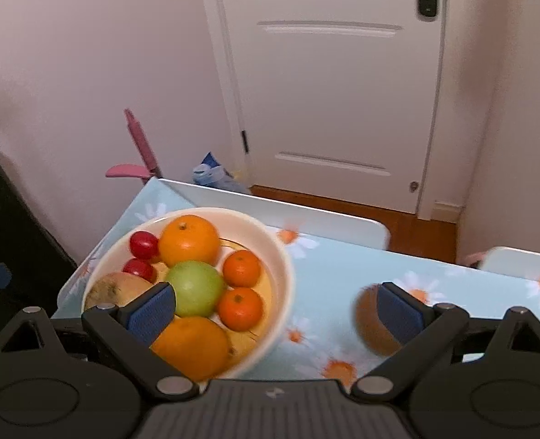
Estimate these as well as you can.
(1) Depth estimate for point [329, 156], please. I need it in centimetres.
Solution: around 134.8 centimeters
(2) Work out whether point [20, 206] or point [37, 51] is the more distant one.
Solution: point [37, 51]
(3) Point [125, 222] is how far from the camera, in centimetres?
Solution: around 35.1 centimeters
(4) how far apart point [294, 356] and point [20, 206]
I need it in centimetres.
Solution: around 48.8 centimeters
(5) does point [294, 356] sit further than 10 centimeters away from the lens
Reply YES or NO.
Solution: YES
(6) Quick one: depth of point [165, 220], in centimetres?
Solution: around 35.8 centimeters
